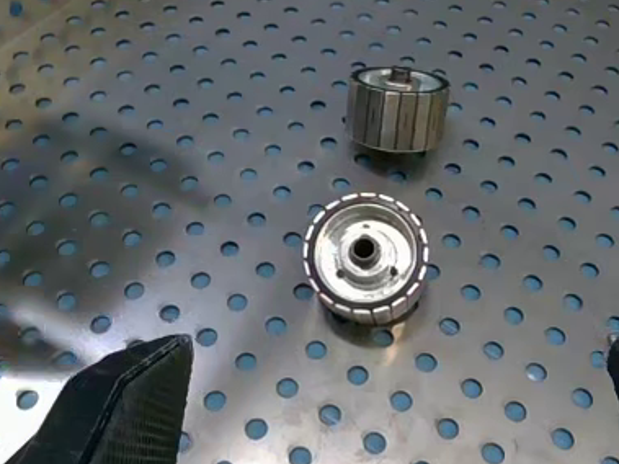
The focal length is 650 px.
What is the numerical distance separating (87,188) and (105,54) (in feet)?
0.246

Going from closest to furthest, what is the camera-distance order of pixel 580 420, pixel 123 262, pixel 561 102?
1. pixel 580 420
2. pixel 123 262
3. pixel 561 102

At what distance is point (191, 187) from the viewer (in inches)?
9.30

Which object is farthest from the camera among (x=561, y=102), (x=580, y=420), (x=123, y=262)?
(x=561, y=102)

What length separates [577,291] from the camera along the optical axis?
20.6 centimetres

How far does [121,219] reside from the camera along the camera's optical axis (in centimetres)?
22.5

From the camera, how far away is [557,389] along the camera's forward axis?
0.185 metres

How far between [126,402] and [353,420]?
0.116 meters

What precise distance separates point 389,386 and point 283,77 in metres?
0.141

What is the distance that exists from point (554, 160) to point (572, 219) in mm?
28

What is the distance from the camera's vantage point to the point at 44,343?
19.6 cm

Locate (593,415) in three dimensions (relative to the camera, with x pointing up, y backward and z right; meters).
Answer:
(-0.054, -0.180, 0.083)

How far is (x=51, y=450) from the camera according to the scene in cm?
6.5

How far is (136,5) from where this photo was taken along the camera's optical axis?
300 mm

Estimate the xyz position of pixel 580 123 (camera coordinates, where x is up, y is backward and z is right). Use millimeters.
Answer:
(43, -253, 107)

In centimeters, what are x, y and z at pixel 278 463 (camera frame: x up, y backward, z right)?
(-6.4, -17.3, -0.8)

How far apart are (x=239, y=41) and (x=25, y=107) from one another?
92 millimetres

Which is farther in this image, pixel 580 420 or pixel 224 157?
pixel 224 157

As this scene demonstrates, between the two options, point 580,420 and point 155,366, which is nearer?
point 155,366

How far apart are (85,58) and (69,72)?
1.1 cm

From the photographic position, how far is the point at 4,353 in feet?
0.635

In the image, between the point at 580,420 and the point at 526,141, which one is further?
the point at 526,141

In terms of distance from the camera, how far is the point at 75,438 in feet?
0.219
